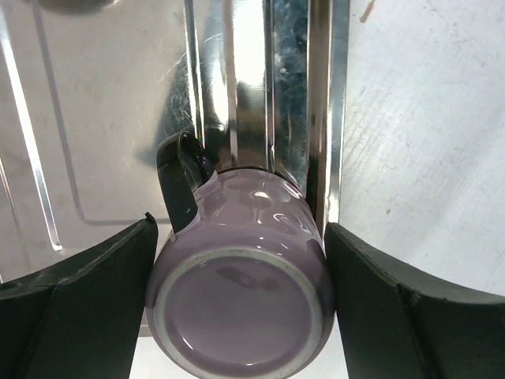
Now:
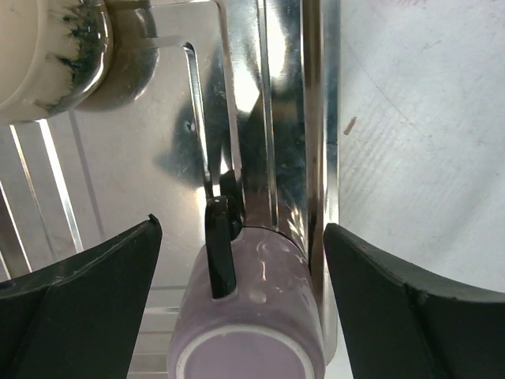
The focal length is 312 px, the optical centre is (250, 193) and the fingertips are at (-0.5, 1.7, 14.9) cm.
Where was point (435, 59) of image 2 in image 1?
out of view
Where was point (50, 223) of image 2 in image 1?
[2, 135]
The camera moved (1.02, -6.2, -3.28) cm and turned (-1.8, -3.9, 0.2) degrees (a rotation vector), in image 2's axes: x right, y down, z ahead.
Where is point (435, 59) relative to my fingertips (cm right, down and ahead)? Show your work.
In image 1: out of view, so can't triangulate
Estimated depth ≈ 18.4 cm
Right of the camera ≈ 11.1 cm
Down from the camera ≈ -8.0 cm
From the fingertips = (right, down, depth) - fingertips = (11.1, -8.0, 18.4) - (-0.5, 1.7, 14.9) = (11.6, -9.7, 3.5) cm
Between the fingers? no
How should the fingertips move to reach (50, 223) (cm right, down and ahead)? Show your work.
In image 1: (2, 135)
Lens distortion: small
Without the rotation = (2, 135) rotated by (1.8, 3.9, -0.2) degrees = (33, 129)
Disparity in y = 129 - 223 = -94 px
Pixels from centre = 129 - 193 = -64 px
Depth = (focal length · move down - pixels from centre · move ahead) / disparity = (312 · (-6.2) - (-64) · (-3.28)) / (-94) = (-1934.4 - 209.92) / (-94) = -2144.32 / (-94) = 22.8 cm
Right of the camera ≈ -14.8 cm
Down from the camera ≈ 2.2 cm
From the fingertips = (right, down, depth) - fingertips = (-14.8, 2.2, 22.8) - (-0.5, 1.7, 14.9) = (-14.3, 0.5, 7.9) cm
Between the fingers? no
